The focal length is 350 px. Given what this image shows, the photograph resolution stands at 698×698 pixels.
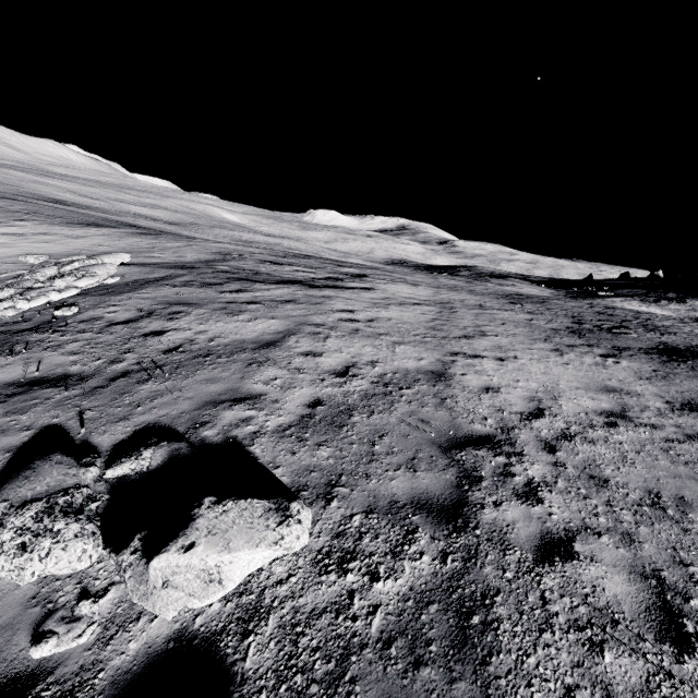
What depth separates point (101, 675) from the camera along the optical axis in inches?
113

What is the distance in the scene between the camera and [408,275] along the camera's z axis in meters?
28.6

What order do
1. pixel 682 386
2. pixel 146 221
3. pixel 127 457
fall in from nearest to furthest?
pixel 127 457 < pixel 682 386 < pixel 146 221

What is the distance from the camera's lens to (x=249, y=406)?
6.17 m

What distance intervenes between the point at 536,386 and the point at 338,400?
4953mm

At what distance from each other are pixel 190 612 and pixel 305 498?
1561 mm

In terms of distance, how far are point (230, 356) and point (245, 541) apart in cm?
516

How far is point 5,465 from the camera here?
486cm

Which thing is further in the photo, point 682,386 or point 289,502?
point 682,386

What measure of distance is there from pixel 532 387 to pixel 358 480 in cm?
557

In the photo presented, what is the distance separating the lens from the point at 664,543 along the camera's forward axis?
4.27m

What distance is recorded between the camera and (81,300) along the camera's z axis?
1072cm

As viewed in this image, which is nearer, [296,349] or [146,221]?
[296,349]

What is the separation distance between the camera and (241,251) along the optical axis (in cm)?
2155

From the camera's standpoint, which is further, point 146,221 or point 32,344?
point 146,221

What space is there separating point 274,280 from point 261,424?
10.4 m

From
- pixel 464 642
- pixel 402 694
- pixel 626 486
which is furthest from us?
pixel 626 486

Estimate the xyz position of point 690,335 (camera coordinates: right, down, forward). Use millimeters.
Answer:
(18201, -726, 18578)

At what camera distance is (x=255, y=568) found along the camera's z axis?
347 cm

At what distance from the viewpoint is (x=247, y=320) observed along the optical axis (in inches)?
390

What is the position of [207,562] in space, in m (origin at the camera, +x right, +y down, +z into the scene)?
(-1.35, 2.04, 3.33)

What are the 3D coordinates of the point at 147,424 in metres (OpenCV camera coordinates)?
(-3.25, 1.22, 5.64)

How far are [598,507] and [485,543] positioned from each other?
203 cm
